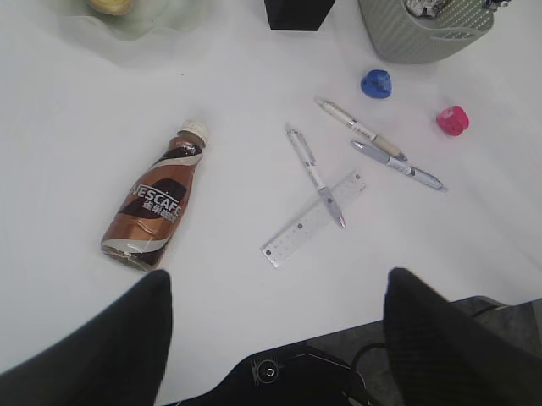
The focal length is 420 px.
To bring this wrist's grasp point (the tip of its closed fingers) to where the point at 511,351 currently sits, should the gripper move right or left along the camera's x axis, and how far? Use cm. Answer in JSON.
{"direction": "right", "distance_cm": 4.2}

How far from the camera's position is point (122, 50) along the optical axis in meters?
0.493

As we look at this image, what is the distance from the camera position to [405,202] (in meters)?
0.549

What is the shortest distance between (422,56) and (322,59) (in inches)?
5.69

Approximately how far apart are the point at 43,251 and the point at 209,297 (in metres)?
0.169

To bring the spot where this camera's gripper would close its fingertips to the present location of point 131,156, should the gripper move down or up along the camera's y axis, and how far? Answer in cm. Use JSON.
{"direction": "up", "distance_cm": 6.7}

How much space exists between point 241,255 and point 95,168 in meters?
0.183

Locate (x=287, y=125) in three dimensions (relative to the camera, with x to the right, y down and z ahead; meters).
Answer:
(0.020, -0.081, 0.531)

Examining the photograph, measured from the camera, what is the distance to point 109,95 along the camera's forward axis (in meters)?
0.474

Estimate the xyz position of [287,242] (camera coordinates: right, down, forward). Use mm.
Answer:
(18, 62, 485)

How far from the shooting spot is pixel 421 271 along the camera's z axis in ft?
1.726

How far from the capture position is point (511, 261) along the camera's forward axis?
57.0cm

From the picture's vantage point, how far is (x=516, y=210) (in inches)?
23.58

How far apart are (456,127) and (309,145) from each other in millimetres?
216

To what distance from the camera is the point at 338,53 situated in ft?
1.930

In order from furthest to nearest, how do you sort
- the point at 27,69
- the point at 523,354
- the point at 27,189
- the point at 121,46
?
the point at 121,46 → the point at 27,69 → the point at 27,189 → the point at 523,354

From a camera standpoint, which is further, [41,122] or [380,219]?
[380,219]

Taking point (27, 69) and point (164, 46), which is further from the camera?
point (164, 46)

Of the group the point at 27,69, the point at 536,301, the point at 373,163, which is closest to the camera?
the point at 27,69

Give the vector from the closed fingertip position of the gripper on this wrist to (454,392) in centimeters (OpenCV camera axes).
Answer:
(3.2, 0.7, -4.1)

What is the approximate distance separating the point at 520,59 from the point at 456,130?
0.758 ft

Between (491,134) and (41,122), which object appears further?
(491,134)

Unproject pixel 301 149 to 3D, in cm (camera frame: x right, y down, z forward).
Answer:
(3.7, -5.0, 51.9)

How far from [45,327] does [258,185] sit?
25.9 centimetres

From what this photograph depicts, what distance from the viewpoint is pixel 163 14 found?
0.521 metres

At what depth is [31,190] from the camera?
0.423m

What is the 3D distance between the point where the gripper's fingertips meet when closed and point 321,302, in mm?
374
